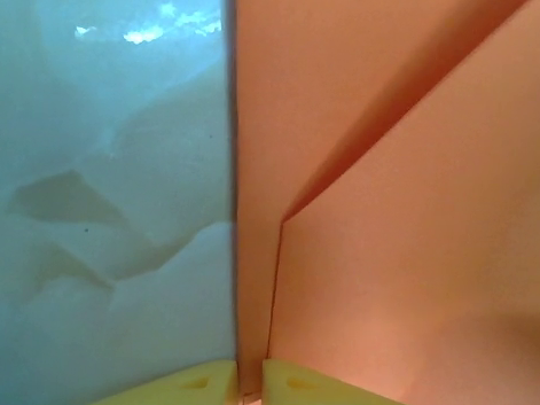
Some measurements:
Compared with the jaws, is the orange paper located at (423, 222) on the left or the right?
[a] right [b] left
a
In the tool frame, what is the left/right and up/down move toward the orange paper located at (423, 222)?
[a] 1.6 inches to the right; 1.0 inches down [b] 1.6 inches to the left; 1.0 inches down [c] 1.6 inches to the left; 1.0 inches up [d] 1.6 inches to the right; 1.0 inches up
d
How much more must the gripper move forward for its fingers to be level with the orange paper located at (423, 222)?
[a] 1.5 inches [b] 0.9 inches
b
